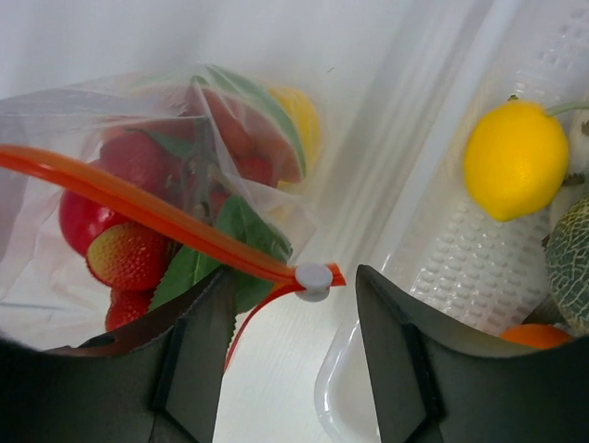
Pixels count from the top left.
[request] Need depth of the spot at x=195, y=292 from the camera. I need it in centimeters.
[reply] 11.0 cm
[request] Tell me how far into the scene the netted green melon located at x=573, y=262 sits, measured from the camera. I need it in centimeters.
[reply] 21.0 cm
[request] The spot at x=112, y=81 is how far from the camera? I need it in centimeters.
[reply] 38.6 cm
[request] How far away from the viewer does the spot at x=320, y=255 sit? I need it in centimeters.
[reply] 34.1 cm
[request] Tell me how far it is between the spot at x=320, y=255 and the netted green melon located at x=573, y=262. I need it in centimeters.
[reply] 19.2 cm
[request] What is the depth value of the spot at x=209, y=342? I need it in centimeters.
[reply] 10.7 cm
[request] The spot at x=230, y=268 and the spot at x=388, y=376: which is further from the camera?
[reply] The spot at x=230, y=268
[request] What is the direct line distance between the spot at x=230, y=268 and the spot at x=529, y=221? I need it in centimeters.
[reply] 27.2 cm
